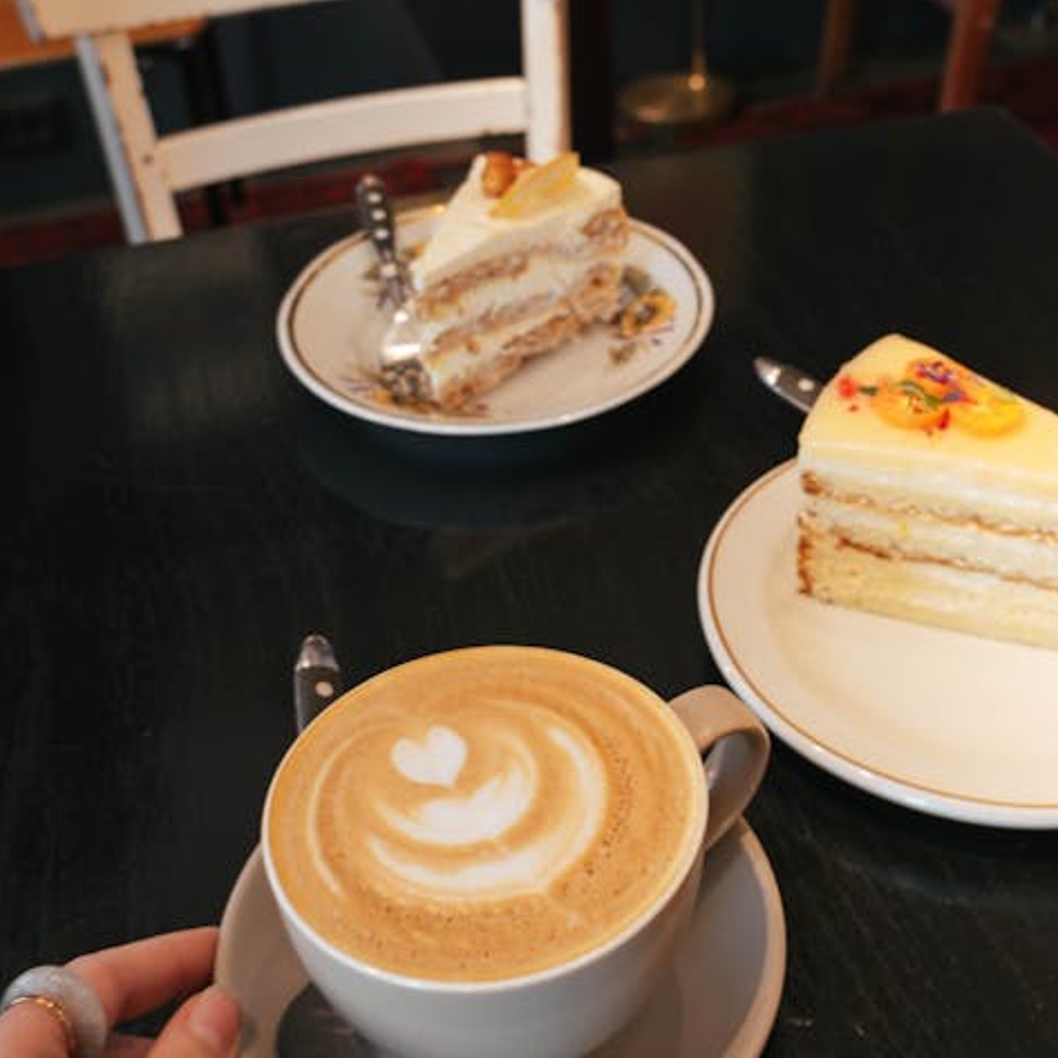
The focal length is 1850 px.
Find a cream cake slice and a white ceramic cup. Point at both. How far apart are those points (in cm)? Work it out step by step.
Cream cake slice: at (994, 513), depth ≈ 64.4 cm
White ceramic cup: at (573, 985), depth ≈ 44.3 cm
Offset in the image plane ≈ 17.0 cm
Depth offset = 64.4 − 44.3 = 20.1 cm
Distance = √(offset in the image plane² + depth offset²) = √(17.0² + 20.1²) = 26.3 cm
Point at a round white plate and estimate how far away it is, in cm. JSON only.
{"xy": [980, 692], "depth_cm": 62.2}
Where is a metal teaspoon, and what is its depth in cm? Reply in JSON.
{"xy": [320, 1032], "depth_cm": 50.1}
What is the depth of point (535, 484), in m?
0.753
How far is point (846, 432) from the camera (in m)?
0.654
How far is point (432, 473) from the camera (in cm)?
76.3
